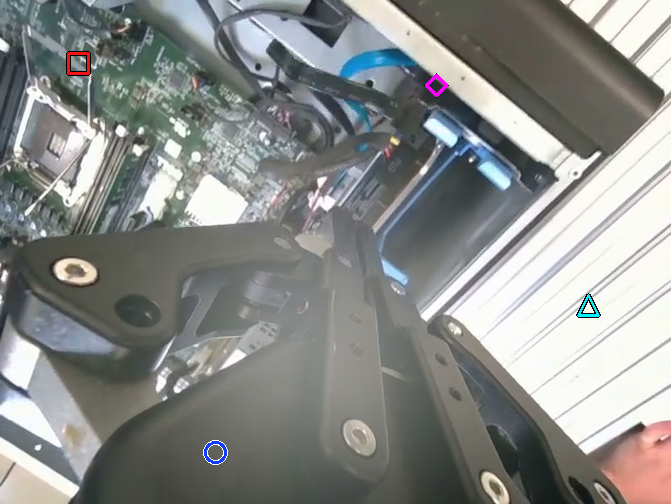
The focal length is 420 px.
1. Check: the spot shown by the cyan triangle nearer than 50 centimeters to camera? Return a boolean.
true
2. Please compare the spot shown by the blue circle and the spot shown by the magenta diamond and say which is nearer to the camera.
The spot shown by the blue circle is closer to the camera.
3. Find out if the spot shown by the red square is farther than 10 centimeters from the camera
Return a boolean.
true
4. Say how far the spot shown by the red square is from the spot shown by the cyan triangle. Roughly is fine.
Approximately 47 centimeters.
